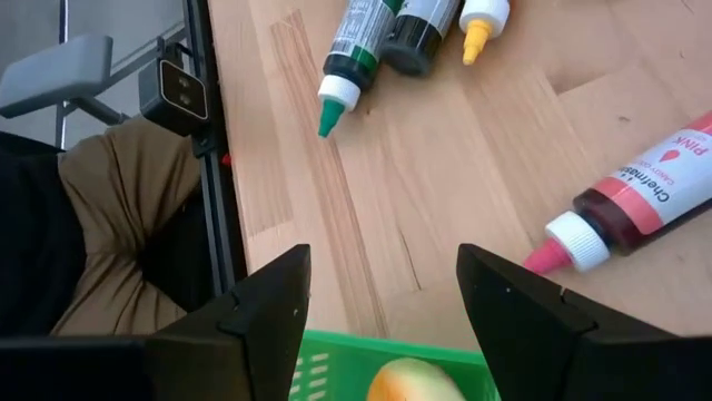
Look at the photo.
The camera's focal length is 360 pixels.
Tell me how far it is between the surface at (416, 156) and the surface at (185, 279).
19.2 inches
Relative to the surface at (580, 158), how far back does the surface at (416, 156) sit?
1.5 inches
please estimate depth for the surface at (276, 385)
3.0 inches
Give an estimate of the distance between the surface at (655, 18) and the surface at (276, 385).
10.2 inches
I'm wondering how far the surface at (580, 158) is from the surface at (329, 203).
6.0 inches
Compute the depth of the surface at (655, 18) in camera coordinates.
7.8 inches
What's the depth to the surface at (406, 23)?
8.8 inches
